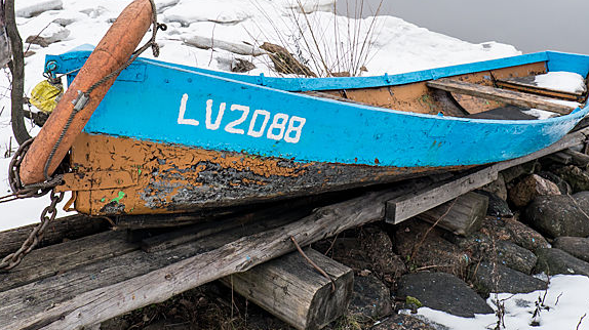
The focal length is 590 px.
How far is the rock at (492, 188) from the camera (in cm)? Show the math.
Edges: (482, 190), (501, 174)
Physical size ≈ 18.6 cm
Apparent size = √((501 - 482)² + (190 - 174)²) = 25 px
Depth = focal length × physical size / apparent size = 590 × 18.6 / 25 = 439.0 cm
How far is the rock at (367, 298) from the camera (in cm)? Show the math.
Edges: (369, 274), (369, 321)
Physical size ≈ 25.1 cm
Apparent size = 321 - 274 = 47 px
Depth = focal length × physical size / apparent size = 590 × 25.1 / 47 = 315.1 cm
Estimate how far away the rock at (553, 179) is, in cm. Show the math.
Edges: (543, 171), (569, 193)
Physical size ≈ 28.7 cm
Apparent size = √((569 - 543)² + (193 - 171)²) = 34 px
Depth = focal length × physical size / apparent size = 590 × 28.7 / 34 = 498.0 cm
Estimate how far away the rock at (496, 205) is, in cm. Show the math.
Edges: (475, 191), (512, 216)
Physical size ≈ 32.6 cm
Apparent size = √((512 - 475)² + (216 - 191)²) = 45 px
Depth = focal length × physical size / apparent size = 590 × 32.6 / 45 = 427.4 cm
